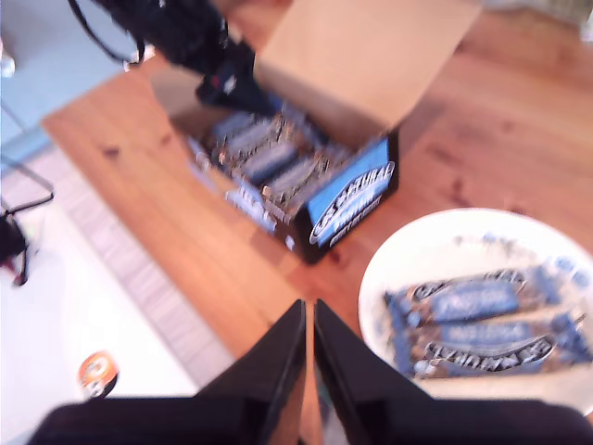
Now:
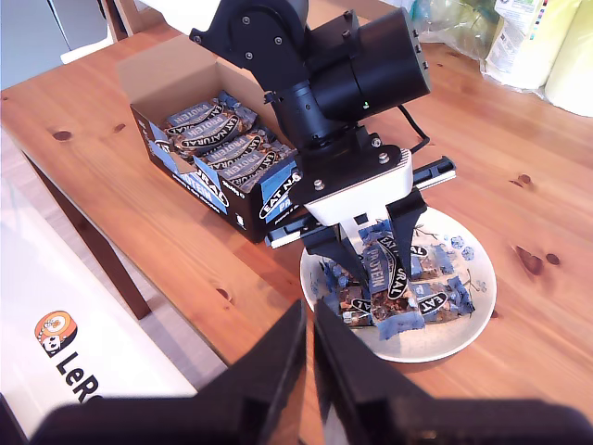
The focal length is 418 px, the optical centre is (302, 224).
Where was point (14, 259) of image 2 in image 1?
[60, 292]
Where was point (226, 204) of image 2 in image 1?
[273, 224]
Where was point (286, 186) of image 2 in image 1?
[341, 200]
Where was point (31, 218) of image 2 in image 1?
[78, 245]
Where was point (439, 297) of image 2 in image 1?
[544, 341]
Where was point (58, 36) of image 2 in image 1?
[122, 43]
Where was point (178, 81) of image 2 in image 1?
hidden
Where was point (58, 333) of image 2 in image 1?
[101, 377]
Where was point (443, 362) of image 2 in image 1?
hidden
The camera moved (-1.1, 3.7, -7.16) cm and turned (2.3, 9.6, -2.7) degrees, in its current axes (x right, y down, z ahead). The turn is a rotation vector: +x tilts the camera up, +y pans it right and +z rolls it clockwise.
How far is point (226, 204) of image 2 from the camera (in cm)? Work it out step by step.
In image 1: (273, 224)
Lens distortion: small
Without the rotation = (273, 224) rotated by (-2.3, -9.6, 2.7) degrees = (201, 238)
Parallax in y = 238 − 204 = 34 px
Pixels from centre = 238 − 224 = 14 px
Depth = (focal length × move down − pixels from centre × move ahead) ÷ parallax = (418 × 3.7 − 14 × (-7.16)) ÷ 34 = (1546.6 − (-100.24)) ÷ 34 = 1646.84 ÷ 34 = 48.4 cm
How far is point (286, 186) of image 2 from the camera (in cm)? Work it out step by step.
In image 1: (341, 200)
Lens distortion: small
Without the rotation = (341, 200) rotated by (-2.3, -9.6, 2.7) degrees = (271, 217)
Parallax in y = 217 − 186 = 31 px
Pixels from centre = 217 − 224 = -7 px
Depth = (focal length × move down − pixels from centre × move ahead) ÷ parallax = (418 × 3.7 − (-7) × (-7.16)) ÷ 31 = (1546.6 − 50.12) ÷ 31 = 1496.48 ÷ 31 = 48.3 cm
